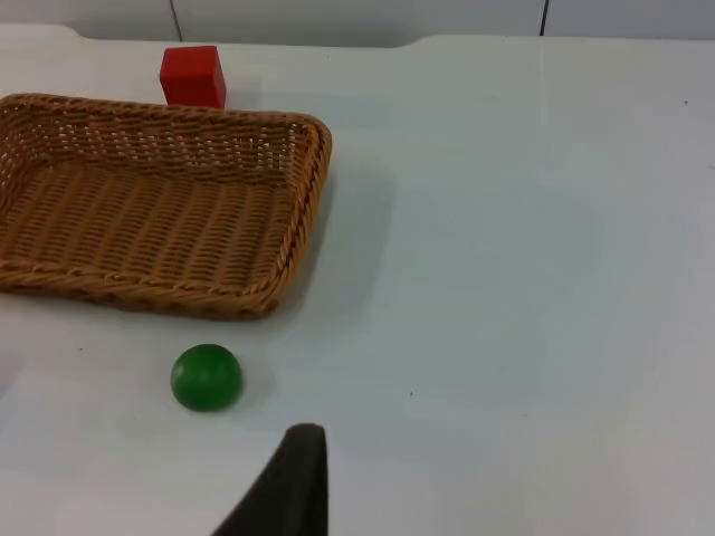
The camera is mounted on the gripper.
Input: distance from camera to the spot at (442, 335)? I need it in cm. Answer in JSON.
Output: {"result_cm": 48}
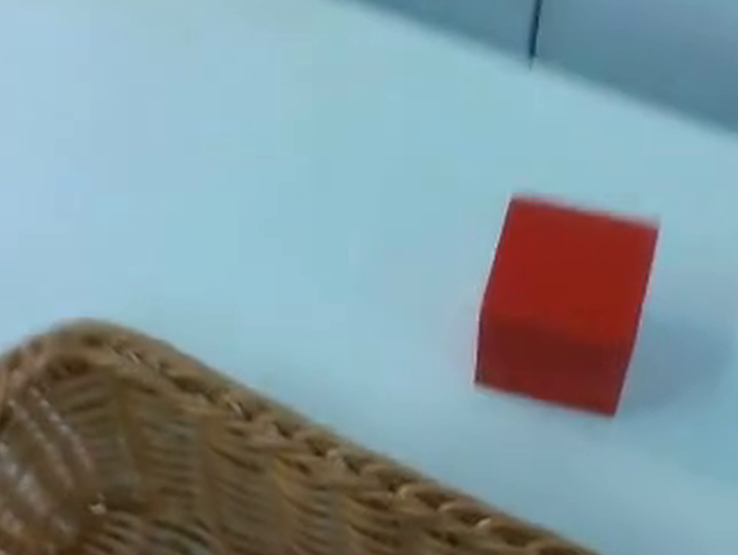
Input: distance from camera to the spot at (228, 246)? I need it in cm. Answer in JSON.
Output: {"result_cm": 50}
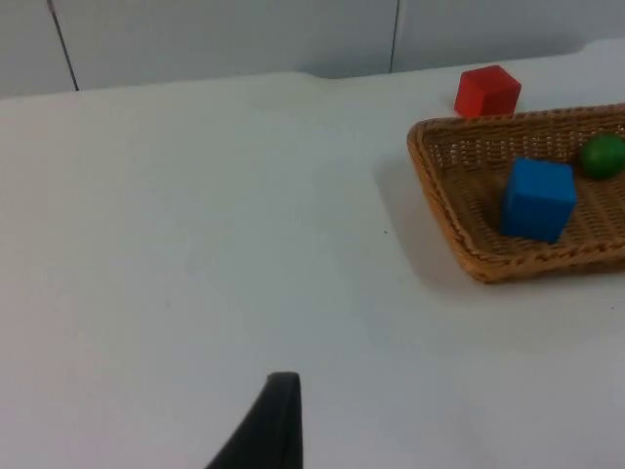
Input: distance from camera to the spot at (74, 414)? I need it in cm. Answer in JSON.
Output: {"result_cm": 43}
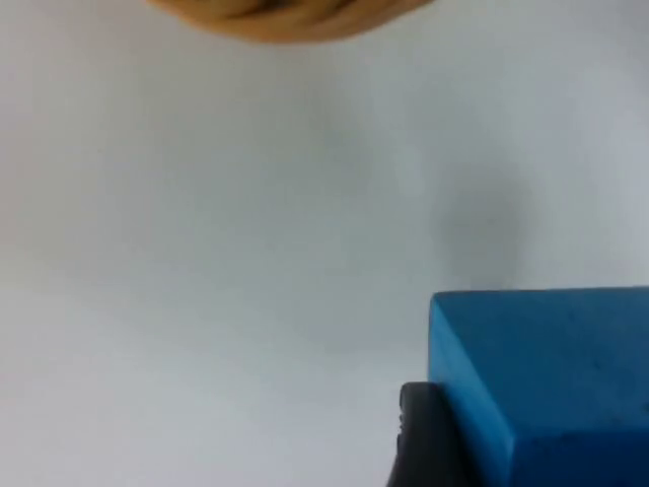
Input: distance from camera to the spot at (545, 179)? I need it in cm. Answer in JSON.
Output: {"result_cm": 16}
